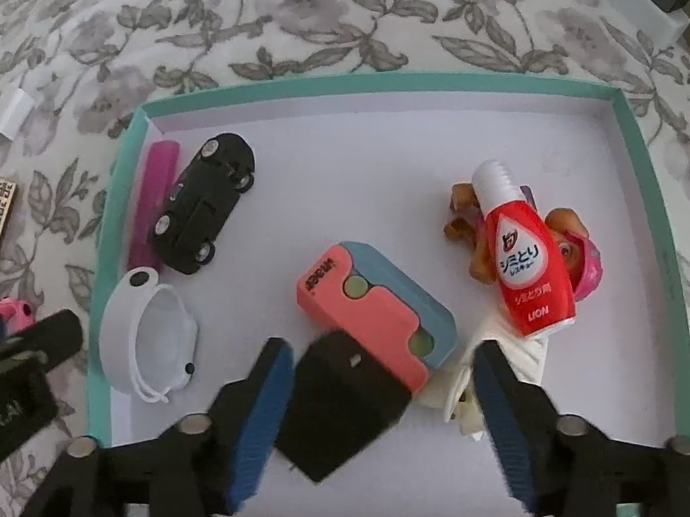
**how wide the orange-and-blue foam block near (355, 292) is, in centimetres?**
Looks like 3.7 cm.

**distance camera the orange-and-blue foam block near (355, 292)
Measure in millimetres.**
The depth is 174 mm.

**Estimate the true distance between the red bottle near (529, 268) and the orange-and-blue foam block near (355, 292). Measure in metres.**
Looks like 0.074 m.

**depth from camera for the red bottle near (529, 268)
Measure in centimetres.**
It's about 14.4 cm away.

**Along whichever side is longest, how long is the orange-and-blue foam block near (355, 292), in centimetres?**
My estimate is 6.9 cm.

